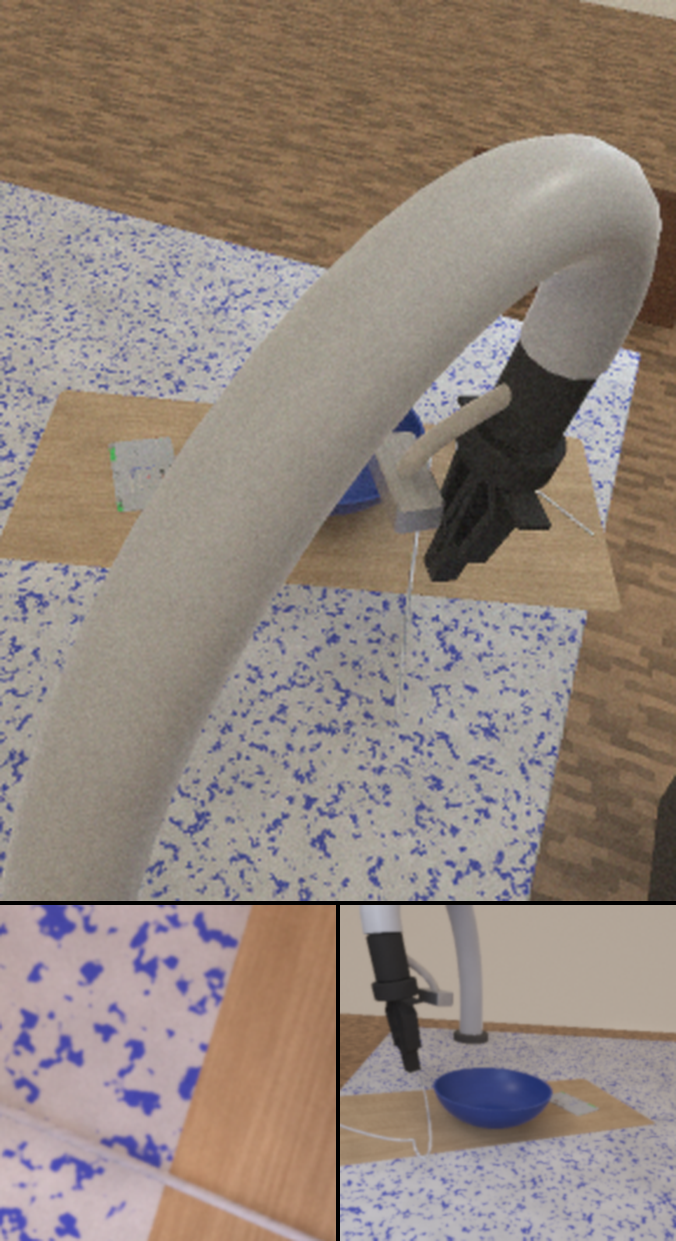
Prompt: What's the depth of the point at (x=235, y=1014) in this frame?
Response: About 14.3 cm.

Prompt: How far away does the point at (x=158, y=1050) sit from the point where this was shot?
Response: About 14.0 cm.

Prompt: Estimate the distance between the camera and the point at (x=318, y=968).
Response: Maybe 14.7 cm.

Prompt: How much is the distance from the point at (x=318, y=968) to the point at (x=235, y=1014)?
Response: Approximately 2.6 cm.

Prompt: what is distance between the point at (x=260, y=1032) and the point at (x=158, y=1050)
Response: Around 2.8 cm, point to point.

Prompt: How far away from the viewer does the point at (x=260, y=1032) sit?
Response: Maybe 14.5 cm.

